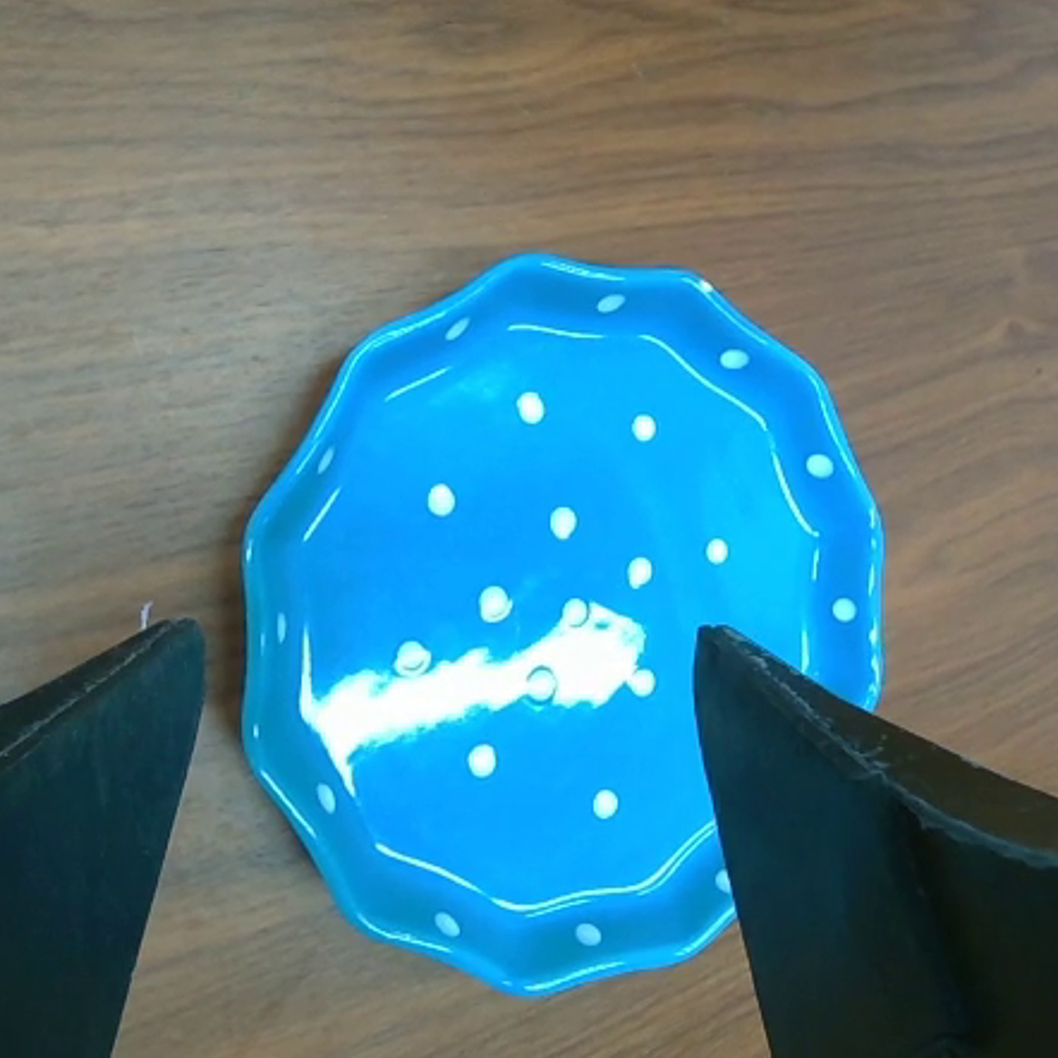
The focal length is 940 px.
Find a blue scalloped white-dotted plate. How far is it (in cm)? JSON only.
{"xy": [570, 465], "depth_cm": 26.2}
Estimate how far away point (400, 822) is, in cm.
24.1
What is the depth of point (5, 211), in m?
0.21
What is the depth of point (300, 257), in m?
0.24
